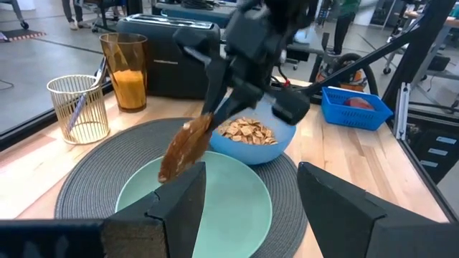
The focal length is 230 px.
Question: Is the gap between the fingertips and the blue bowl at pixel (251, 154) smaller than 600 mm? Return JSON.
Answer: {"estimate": true}

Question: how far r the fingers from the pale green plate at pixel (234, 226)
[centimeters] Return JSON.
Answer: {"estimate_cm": 22.0}

